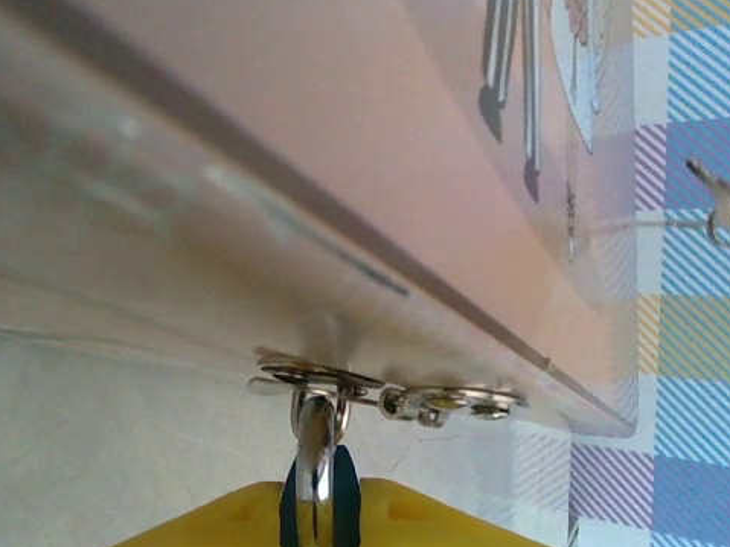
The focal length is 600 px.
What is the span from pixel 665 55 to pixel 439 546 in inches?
26.98

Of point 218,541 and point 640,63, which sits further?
point 640,63

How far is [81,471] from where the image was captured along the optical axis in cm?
12.2

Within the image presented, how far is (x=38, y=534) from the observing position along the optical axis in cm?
11.3

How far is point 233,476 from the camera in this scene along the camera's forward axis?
0.547ft

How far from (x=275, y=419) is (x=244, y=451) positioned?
0.02 m

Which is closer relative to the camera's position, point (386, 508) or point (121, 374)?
point (386, 508)

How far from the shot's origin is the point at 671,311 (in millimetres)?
651

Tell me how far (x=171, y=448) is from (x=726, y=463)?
667 millimetres

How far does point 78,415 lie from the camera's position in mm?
121

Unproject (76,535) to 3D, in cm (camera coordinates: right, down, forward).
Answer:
(-6.2, 5.6, 12.1)

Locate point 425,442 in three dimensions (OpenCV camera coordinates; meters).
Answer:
(0.029, 0.082, 0.292)

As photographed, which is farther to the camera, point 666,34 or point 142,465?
point 666,34

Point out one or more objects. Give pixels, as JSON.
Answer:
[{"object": "padlock", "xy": [317, 454]}, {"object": "hasp", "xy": [424, 401]}]

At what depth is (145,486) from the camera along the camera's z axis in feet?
0.45

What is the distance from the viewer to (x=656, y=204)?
0.65 metres

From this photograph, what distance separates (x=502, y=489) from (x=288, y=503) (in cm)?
37.3

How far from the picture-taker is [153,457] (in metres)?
0.14
